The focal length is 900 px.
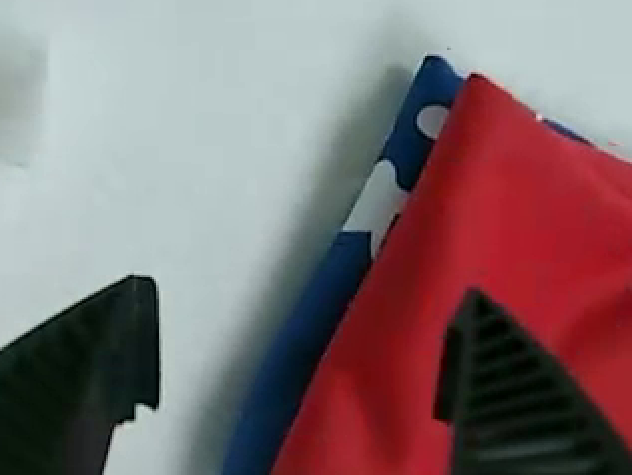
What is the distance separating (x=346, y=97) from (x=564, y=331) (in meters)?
0.086

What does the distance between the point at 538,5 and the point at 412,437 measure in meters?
0.132

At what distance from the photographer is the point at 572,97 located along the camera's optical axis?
0.907 feet

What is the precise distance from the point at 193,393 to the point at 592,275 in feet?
0.367

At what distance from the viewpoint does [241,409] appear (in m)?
0.256

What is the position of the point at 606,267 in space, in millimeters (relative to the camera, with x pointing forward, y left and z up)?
(254, -77, -8)

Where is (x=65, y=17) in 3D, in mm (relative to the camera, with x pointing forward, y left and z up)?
(235, 67, 59)

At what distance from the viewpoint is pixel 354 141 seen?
0.850 ft

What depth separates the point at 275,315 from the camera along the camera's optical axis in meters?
0.257

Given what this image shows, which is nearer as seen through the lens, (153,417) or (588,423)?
(588,423)

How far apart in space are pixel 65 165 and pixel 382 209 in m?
0.086

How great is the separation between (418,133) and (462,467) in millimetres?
161

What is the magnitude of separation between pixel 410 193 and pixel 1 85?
11.3 centimetres

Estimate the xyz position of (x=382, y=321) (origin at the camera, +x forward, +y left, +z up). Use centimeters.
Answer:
(22.9, -1.6, -2.1)

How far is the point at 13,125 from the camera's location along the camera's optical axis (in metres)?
0.233

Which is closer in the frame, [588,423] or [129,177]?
[588,423]

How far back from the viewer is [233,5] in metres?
0.247

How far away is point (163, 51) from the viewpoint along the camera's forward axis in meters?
0.243

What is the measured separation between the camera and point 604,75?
279 mm

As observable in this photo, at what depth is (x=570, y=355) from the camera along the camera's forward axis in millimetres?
253
